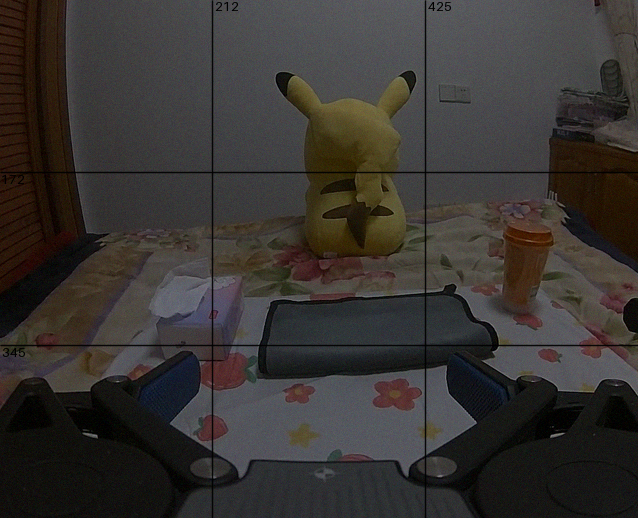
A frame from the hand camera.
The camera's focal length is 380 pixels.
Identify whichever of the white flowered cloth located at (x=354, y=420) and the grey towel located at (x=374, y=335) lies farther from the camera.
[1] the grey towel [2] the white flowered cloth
1

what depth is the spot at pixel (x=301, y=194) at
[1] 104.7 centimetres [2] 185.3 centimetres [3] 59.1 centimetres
2

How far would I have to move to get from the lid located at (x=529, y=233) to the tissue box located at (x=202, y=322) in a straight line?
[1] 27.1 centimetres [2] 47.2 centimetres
2

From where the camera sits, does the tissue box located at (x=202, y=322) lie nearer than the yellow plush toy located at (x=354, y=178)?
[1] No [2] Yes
2

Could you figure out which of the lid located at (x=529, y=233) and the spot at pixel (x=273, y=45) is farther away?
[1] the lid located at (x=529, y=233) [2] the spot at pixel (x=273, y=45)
2

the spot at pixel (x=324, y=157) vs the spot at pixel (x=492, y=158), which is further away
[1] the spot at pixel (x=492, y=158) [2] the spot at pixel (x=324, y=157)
1

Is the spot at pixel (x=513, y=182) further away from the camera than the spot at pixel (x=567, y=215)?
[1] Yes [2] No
1

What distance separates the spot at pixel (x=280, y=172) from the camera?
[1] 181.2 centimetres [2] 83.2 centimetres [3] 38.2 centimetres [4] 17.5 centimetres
1

